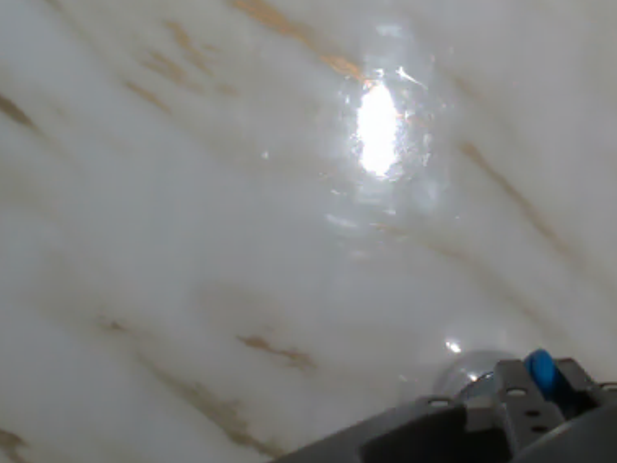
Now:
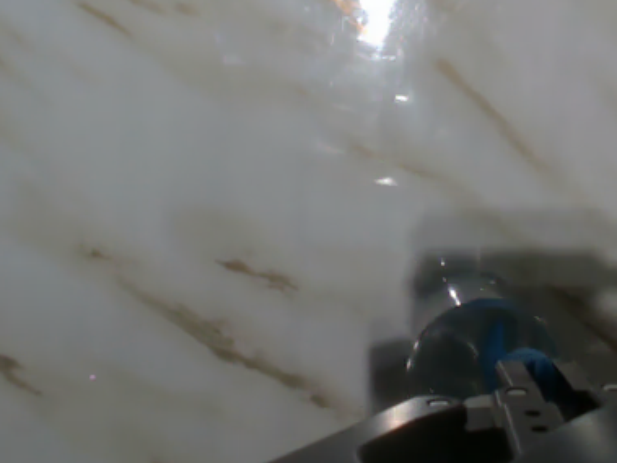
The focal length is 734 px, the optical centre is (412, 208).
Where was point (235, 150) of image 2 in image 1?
[262, 225]
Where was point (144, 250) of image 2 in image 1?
[163, 323]
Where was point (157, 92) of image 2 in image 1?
[190, 166]
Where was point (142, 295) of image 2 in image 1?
[157, 371]
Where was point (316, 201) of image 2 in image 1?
[340, 278]
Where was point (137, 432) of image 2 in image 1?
out of view
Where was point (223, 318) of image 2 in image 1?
[238, 398]
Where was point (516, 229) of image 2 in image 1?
[540, 312]
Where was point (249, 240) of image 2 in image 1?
[271, 316]
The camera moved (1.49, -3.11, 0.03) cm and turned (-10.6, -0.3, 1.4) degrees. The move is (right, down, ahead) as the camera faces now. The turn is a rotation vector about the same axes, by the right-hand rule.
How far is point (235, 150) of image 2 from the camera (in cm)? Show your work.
Match in image 1: (262, 225)
Lens distortion: small
Corrected for the turn = (262, 225) rotated by (10.6, 0.3, -1.4) degrees = (263, 92)
Shift in y = 92 - 150 = -58 px
Pixels from centre = 92 - 208 = -116 px
Depth = (focal length * move down - pixels from centre * move ahead) / shift = (734 * (-3.11) - (-116) * 0.03) / (-58) = (-2282.74 - (-3.48)) / (-58) = -2279.26 / (-58) = 39.3 cm
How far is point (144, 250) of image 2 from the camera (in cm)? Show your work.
Match in image 1: (163, 323)
Lens distortion: small
Corrected for the turn = (163, 323) rotated by (10.6, 0.3, -1.4) degrees = (172, 192)
Shift in y = 192 - 250 = -58 px
Pixels from centre = 192 - 208 = -16 px
Depth = (focal length * move down - pixels from centre * move ahead) / shift = (734 * (-3.11) - (-16) * 0.03) / (-58) = (-2282.74 - (-0.48)) / (-58) = -2282.26 / (-58) = 39.3 cm
